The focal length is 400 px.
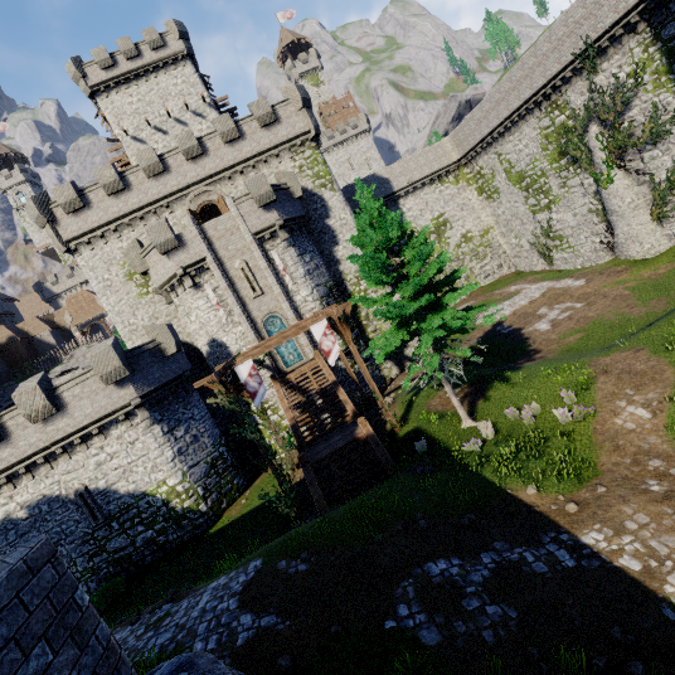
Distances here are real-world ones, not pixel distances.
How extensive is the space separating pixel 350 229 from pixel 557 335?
55.0ft

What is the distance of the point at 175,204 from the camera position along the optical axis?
29.6 meters

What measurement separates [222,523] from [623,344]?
72.4ft

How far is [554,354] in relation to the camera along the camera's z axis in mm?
20606

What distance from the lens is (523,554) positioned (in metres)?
9.76

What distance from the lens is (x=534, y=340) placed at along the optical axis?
23.8m

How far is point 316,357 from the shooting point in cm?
2497

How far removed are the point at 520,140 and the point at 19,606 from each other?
3886cm

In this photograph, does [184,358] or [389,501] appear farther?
[184,358]

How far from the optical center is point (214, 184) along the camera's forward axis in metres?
30.0

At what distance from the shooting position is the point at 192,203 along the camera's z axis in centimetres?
2987

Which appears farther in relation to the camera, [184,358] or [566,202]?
[566,202]

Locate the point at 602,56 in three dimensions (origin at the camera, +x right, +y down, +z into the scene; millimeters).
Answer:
(16088, -17103, 23227)

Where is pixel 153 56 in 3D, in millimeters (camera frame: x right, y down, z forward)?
(-17892, -27470, 38292)

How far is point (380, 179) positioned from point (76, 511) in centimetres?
3566

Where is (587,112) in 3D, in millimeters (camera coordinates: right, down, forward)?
(16563, -14925, 25563)

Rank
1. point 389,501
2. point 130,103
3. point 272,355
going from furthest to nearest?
point 130,103 > point 272,355 > point 389,501

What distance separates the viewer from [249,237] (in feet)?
87.5

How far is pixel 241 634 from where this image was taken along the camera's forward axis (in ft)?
30.3

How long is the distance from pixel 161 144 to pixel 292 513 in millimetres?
37349

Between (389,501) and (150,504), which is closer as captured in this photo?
(389,501)

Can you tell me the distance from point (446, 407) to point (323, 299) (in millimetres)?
12367

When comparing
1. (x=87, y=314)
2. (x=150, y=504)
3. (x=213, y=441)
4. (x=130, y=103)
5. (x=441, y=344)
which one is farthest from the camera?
(x=87, y=314)
